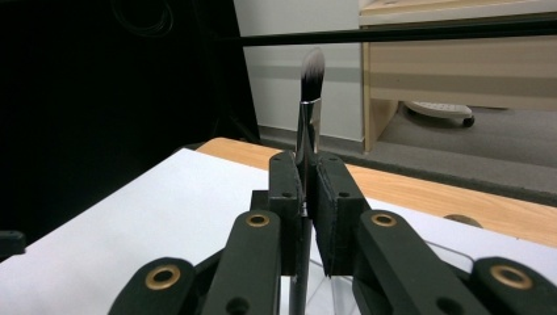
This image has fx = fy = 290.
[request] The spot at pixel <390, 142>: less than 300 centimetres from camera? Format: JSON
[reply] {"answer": true}
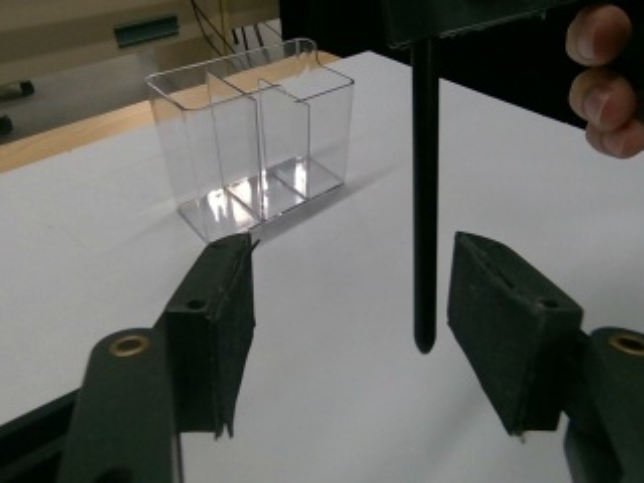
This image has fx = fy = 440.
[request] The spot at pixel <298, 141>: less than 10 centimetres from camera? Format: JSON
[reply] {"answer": false}
